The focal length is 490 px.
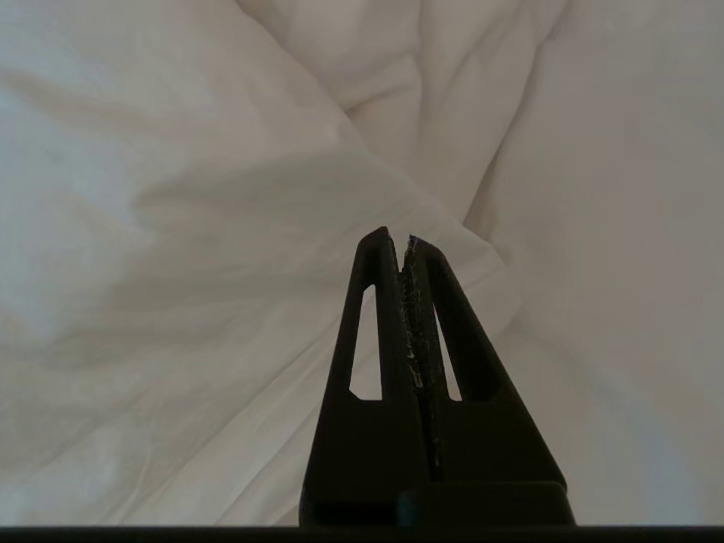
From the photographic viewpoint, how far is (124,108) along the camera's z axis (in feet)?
0.600

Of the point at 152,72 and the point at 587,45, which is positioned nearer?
the point at 152,72

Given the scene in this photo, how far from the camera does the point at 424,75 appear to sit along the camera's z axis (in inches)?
9.59

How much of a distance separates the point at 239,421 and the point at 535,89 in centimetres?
25.0

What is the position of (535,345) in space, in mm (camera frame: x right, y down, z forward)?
(88, 38, 247)

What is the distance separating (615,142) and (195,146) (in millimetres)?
215

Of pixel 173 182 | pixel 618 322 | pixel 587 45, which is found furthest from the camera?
pixel 587 45

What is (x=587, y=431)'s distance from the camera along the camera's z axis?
0.227 m

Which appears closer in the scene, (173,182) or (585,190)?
(173,182)

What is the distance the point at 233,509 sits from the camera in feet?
0.770

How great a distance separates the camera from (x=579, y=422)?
0.229 m

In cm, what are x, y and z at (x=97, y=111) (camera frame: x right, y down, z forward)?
(-10.1, -6.1, 18.6)

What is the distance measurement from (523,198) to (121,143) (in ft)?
0.659

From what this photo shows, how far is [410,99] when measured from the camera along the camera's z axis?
0.236m

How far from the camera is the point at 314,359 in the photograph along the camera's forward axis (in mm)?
228

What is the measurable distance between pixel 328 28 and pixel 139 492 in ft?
0.775

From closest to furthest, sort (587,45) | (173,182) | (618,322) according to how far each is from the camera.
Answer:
(173,182), (618,322), (587,45)

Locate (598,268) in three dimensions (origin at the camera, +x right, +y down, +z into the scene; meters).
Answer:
(0.118, -0.001, 0.241)

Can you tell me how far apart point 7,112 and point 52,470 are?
0.177 metres

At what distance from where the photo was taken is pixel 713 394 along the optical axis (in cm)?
20.6

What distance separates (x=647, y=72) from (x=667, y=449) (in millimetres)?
198

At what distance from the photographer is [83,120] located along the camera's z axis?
0.188m
